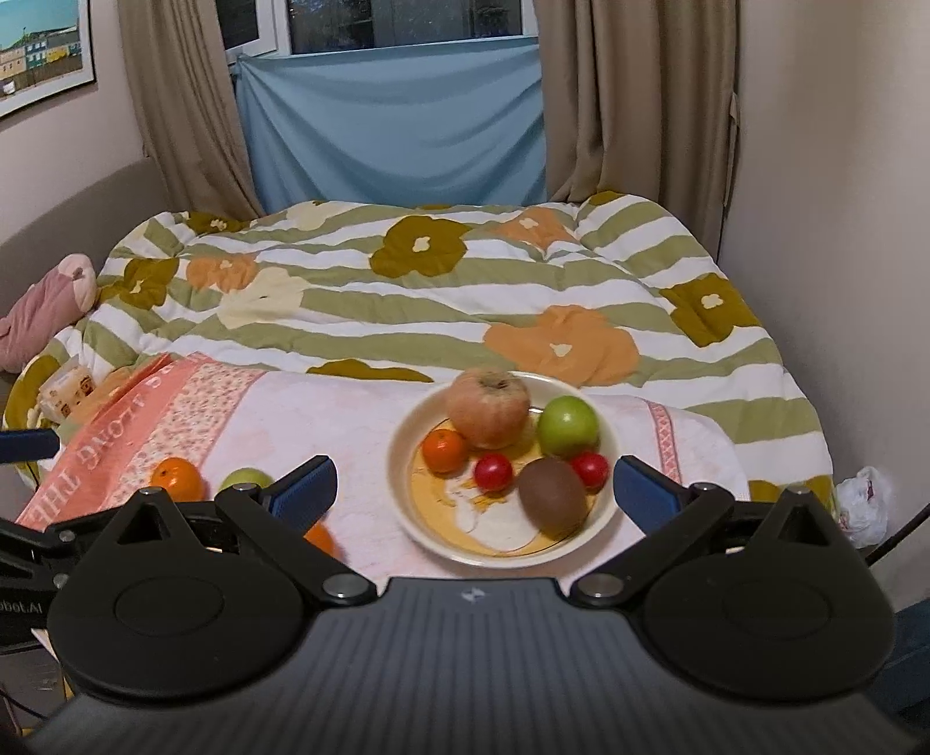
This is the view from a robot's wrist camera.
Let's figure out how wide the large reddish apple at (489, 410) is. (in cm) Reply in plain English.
A grasp on the large reddish apple at (489, 410) requires a jaw opening of about 6.8 centimetres.

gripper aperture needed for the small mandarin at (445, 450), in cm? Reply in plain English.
Width-wise, the small mandarin at (445, 450) comes in at 3.9 centimetres.

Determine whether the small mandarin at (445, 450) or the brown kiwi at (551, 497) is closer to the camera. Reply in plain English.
Of the brown kiwi at (551, 497) and the small mandarin at (445, 450), the one nearer the lens is the brown kiwi.

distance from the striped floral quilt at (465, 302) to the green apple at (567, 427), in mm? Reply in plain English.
As the crow flies, the striped floral quilt at (465, 302) to the green apple at (567, 427) is 576 millimetres.

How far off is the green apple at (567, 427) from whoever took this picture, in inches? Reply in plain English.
The green apple at (567, 427) appears at a camera distance of 13.5 inches.

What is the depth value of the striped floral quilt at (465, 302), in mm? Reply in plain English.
The z-distance from the camera to the striped floral quilt at (465, 302) is 885 millimetres.

